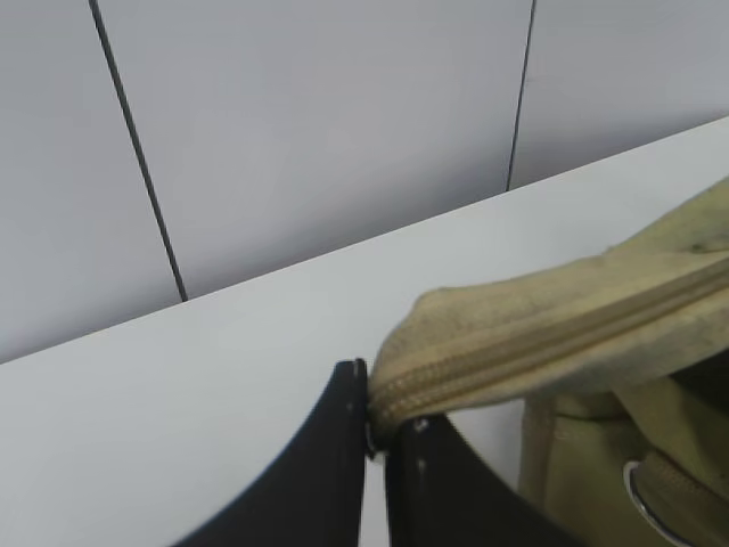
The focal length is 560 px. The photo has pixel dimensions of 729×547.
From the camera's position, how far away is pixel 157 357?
0.412 m

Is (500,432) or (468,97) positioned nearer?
(500,432)

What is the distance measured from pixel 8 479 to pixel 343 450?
13.54 inches

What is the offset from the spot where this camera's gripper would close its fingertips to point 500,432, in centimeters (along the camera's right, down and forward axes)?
(8.3, 8.0, 24.2)

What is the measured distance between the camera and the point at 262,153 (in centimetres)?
47.0

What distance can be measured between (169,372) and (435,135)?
1.057 ft

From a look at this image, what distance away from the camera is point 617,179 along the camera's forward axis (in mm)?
598

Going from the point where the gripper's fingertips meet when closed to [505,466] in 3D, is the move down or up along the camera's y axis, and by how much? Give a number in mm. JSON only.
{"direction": "down", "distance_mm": 95}

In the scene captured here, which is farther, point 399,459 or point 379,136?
point 379,136

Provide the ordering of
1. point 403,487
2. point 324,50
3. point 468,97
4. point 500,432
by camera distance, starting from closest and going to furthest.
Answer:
1. point 403,487
2. point 500,432
3. point 324,50
4. point 468,97

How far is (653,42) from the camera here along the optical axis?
60.2 centimetres

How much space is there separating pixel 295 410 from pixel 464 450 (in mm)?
307

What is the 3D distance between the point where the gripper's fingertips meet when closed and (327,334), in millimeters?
312

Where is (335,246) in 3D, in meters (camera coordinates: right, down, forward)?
(-0.033, -0.011, 0.563)

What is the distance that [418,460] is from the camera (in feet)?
0.262

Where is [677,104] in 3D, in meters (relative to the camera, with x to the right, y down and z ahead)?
(0.372, -0.185, 0.678)

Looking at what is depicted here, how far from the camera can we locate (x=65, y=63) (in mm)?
366

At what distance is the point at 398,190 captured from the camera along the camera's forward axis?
0.562 metres

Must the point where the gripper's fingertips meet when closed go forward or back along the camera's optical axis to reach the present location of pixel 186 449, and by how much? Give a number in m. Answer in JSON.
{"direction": "forward", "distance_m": 0.233}

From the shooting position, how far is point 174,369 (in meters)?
0.404

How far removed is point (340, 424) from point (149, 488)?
294 mm

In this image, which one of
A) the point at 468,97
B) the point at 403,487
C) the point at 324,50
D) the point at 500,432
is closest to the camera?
the point at 403,487

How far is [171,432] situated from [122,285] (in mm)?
164

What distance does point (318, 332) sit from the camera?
0.431 meters

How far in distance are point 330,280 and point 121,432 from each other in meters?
0.195

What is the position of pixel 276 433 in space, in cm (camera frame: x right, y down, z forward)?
(-5.9, 11.3, 36.2)

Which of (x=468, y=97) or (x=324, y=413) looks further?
(x=468, y=97)
